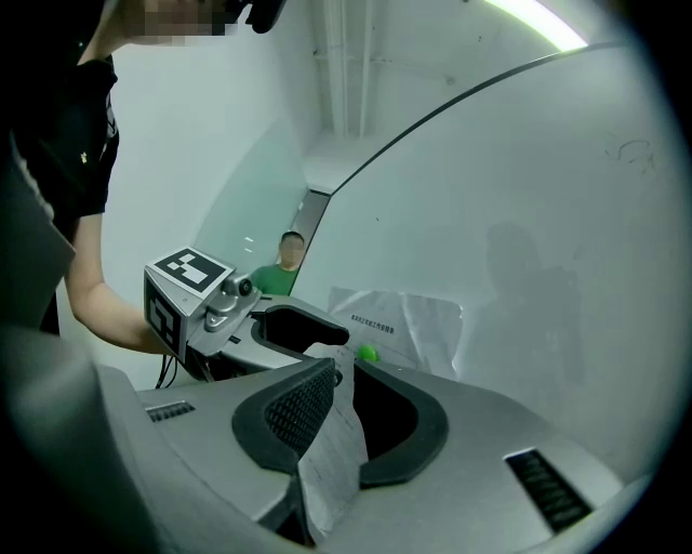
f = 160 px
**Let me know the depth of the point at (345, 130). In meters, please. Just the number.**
1.765

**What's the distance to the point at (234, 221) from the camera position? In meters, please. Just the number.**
1.019

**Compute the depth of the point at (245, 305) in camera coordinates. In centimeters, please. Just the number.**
14.3

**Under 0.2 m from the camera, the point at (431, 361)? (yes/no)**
Yes.

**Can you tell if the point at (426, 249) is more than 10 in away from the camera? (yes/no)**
No.

